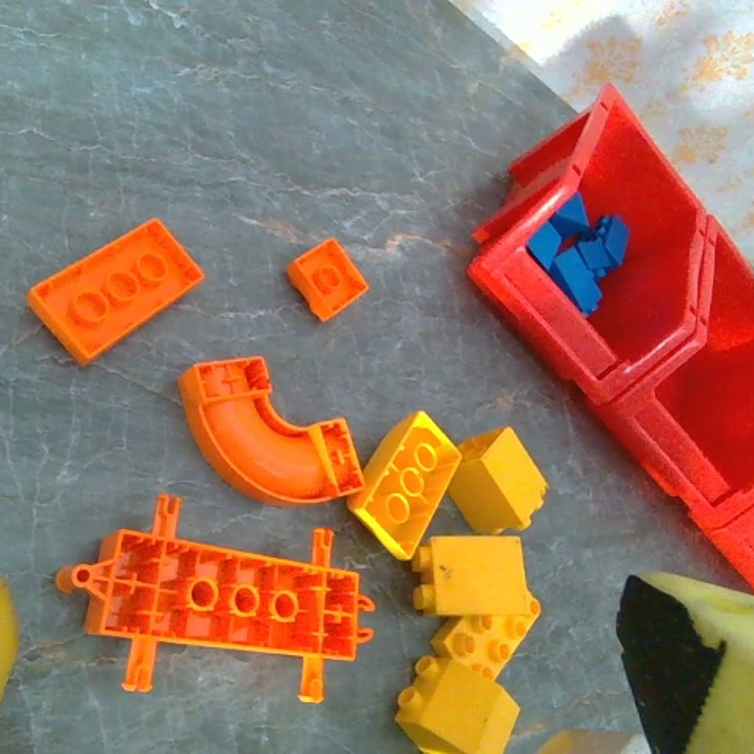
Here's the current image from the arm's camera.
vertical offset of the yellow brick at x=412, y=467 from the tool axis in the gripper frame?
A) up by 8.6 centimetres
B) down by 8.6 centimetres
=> B) down by 8.6 centimetres
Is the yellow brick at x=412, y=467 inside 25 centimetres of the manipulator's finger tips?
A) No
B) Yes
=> B) Yes
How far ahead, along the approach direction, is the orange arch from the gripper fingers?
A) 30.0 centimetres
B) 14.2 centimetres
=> B) 14.2 centimetres
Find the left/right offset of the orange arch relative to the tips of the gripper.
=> left by 1.4 centimetres
